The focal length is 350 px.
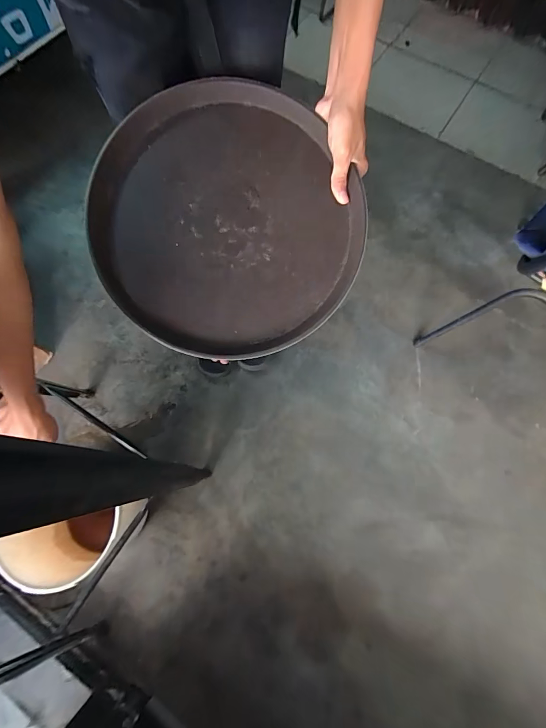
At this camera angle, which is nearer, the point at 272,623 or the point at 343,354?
the point at 272,623

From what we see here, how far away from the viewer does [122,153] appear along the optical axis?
426 mm

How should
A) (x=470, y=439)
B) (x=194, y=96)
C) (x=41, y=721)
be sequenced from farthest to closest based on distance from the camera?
(x=470, y=439), (x=41, y=721), (x=194, y=96)

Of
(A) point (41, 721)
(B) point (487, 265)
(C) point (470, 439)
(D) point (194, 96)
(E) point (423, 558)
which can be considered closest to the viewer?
(D) point (194, 96)

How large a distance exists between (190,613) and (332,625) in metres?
0.330

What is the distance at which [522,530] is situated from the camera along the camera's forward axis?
0.846 meters

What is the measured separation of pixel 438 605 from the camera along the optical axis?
783 mm

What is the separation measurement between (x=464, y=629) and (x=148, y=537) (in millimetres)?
733

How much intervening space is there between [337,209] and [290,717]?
3.096ft

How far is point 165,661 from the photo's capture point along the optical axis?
2.462ft

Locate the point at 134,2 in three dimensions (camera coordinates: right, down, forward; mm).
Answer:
(-157, -411, 395)

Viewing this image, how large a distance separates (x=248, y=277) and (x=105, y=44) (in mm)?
332

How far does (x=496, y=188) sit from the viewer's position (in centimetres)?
120.5

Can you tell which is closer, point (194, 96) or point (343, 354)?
point (194, 96)

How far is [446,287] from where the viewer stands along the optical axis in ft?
3.496

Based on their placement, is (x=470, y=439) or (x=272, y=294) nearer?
(x=272, y=294)

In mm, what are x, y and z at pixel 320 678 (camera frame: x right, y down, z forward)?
(100, 669, 740)

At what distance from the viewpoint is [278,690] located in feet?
2.364

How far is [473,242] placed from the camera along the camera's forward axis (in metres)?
1.127

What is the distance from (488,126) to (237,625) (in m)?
1.833

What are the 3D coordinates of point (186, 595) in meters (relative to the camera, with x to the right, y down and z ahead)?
(-0.202, 0.543, 0.813)

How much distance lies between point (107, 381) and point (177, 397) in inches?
7.83

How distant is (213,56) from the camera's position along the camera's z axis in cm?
42.0
